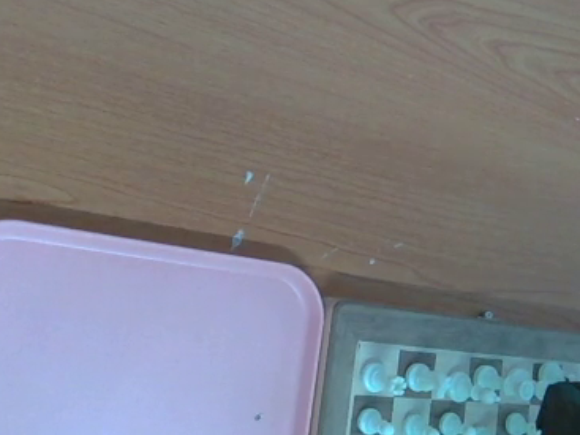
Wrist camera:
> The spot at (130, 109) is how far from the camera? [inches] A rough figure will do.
about 13 inches
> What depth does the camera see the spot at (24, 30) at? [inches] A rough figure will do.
about 12 inches
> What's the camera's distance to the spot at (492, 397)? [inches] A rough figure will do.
about 17 inches
